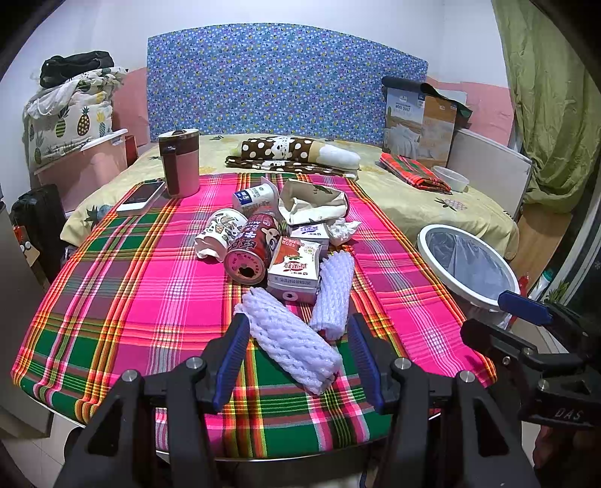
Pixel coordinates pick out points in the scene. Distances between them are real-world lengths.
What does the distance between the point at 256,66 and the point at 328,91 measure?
48.8cm

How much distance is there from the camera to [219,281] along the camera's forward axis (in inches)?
10.15

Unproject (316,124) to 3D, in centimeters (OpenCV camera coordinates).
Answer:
(12.4, -88.9, 134.8)

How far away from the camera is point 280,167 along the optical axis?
82.0cm

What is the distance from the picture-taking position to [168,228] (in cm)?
33.4

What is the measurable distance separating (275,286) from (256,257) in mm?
35

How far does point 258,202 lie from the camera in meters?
0.347

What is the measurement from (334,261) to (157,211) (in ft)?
1.105

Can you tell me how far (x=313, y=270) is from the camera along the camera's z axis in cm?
23.5

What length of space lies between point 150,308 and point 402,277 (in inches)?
12.37

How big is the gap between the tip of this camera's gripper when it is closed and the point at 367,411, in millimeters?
105

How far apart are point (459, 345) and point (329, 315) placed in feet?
0.542

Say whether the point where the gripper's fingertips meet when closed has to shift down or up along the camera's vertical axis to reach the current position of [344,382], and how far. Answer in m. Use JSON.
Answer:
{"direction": "down", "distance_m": 0.071}

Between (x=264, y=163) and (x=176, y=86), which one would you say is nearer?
(x=264, y=163)

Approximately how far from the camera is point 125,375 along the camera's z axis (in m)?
0.060

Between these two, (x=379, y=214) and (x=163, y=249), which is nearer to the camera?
(x=163, y=249)

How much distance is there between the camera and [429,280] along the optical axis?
290 mm

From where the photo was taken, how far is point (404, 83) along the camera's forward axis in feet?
3.094

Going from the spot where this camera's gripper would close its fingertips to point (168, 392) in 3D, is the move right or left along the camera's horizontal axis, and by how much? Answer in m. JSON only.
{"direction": "left", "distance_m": 0.041}

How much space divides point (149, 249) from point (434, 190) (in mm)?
1071

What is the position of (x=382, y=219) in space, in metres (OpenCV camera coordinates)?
(0.166, -0.077, 0.423)

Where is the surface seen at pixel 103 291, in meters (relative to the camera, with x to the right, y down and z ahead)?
(-0.242, 0.040, 0.213)

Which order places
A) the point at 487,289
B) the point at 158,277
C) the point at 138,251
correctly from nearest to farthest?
the point at 158,277, the point at 138,251, the point at 487,289

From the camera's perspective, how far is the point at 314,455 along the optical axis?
0.125 m

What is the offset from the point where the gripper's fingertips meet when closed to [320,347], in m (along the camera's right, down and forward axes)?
(0.018, 0.033, 0.036)

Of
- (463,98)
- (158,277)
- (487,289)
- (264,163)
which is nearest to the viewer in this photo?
(158,277)

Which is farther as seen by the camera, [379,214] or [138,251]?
[379,214]
